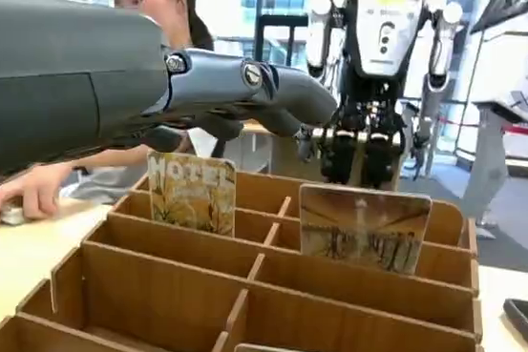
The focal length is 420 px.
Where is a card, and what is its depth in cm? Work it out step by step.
Pixel: (363, 224)
Opposite edges: (301, 221), (423, 235)
Span in the image = sqrt((423 - 301)**2 + (235 - 221)**2) = 123 px
True span ~ 5.2 cm
Depth = focal length * true span / span in the image = 420 * 5.2 / 123 = 17.8 cm
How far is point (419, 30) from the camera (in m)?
1.927
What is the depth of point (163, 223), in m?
0.224
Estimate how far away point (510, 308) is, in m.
0.381
